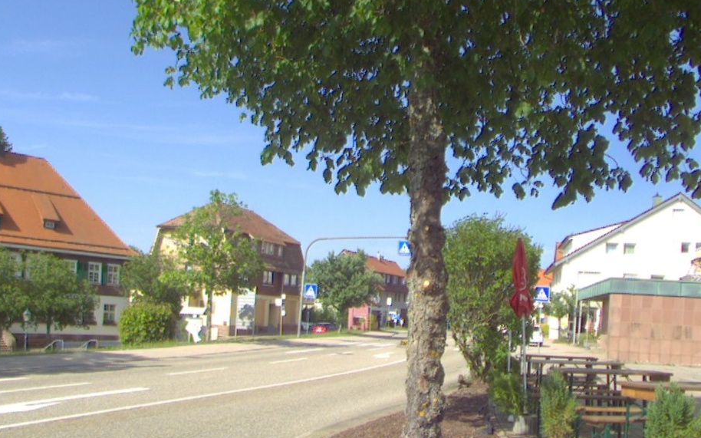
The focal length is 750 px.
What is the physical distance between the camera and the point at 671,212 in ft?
217

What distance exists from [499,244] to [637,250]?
54378 millimetres

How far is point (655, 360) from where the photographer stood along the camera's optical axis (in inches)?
1260

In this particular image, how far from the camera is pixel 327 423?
36.3 feet

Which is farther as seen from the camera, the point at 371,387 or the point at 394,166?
the point at 371,387

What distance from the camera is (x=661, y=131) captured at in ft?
24.8

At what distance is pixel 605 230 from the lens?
68180mm

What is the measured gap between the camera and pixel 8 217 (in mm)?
63543

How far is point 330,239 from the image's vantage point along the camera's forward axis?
4499 cm

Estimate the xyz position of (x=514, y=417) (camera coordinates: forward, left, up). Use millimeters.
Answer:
(9509, -2087, -2441)

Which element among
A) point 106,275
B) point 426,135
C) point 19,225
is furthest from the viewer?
point 106,275

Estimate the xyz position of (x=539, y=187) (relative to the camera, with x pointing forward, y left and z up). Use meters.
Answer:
(9.78, -2.38, 0.37)

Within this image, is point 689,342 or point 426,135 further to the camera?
point 689,342

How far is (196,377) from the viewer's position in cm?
1752

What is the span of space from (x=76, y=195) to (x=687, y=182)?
69485mm

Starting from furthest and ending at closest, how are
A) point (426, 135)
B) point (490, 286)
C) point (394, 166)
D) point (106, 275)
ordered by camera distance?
point (106, 275) > point (490, 286) > point (394, 166) > point (426, 135)

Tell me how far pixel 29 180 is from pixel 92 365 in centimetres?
5383

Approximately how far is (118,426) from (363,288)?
44568mm

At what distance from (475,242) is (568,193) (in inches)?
333

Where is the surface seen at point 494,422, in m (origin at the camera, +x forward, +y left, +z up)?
(9.66, -1.87, -2.53)

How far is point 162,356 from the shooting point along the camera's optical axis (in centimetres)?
2423

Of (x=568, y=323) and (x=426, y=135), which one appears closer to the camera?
(x=426, y=135)

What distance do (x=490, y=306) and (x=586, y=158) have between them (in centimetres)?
967
